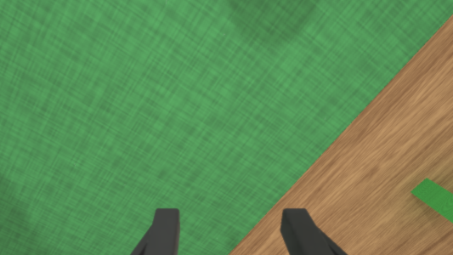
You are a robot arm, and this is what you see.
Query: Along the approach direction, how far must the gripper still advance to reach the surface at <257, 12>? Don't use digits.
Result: Sixteen centimetres
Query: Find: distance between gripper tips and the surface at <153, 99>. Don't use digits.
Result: Seventeen centimetres
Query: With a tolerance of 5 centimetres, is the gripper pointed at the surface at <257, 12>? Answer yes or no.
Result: No
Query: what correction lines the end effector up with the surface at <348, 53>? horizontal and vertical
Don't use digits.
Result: Twelve centimetres right, five centimetres up
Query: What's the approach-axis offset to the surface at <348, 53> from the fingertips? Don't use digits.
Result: Sixteen centimetres
